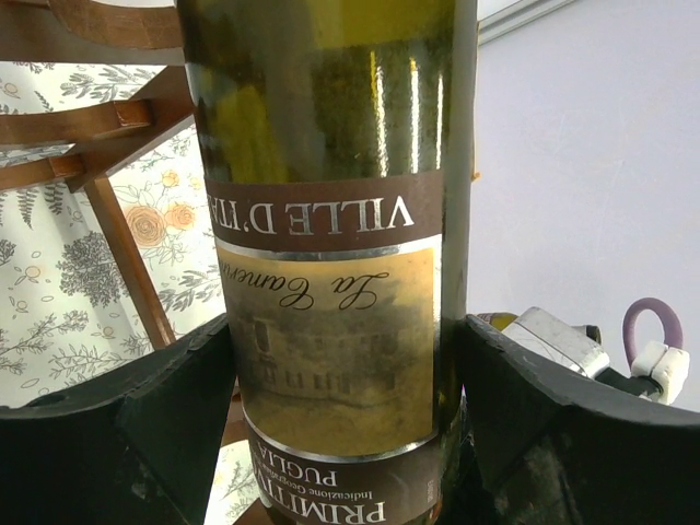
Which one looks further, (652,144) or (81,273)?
(652,144)

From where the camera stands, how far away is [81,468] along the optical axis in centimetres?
6.0

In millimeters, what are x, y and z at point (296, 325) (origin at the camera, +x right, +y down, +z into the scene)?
(-13, 14, 100)

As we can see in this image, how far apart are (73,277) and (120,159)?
118mm

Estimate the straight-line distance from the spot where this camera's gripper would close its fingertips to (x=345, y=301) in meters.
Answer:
0.055

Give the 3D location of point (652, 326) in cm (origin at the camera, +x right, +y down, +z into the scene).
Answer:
(47.0, 9.4, 65.9)

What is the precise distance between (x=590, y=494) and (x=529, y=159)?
70.9 centimetres

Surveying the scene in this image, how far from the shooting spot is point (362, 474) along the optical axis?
0.362 ft

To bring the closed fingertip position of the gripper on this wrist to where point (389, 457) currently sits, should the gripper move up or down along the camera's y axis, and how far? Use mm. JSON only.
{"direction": "down", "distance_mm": 30}

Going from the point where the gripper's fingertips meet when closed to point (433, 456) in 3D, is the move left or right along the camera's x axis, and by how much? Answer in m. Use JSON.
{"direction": "right", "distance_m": 0.024}

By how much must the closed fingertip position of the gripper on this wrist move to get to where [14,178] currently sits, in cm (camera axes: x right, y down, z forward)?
(-23.9, -8.2, 15.2)

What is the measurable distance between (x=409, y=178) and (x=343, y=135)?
0.055ft

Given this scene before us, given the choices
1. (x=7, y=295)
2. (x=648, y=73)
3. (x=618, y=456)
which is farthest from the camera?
(x=648, y=73)

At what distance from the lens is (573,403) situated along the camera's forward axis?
0.235 feet

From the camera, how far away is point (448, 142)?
0.096 m

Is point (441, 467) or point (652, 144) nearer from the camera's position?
point (441, 467)

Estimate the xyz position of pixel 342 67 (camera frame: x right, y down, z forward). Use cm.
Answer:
(-0.2, -3.9, 8.2)

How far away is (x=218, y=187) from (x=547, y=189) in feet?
2.278

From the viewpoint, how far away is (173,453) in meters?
0.091

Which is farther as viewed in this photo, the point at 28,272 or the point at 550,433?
the point at 28,272

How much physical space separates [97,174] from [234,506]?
0.339m

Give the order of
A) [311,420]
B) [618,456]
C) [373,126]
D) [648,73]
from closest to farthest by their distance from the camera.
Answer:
1. [618,456]
2. [373,126]
3. [311,420]
4. [648,73]

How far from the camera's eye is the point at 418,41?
8.5 cm

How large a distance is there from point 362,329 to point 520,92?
2.292 ft

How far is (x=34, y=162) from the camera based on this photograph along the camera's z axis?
0.301 m

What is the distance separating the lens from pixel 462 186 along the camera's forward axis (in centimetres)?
10.4

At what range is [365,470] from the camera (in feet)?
0.360
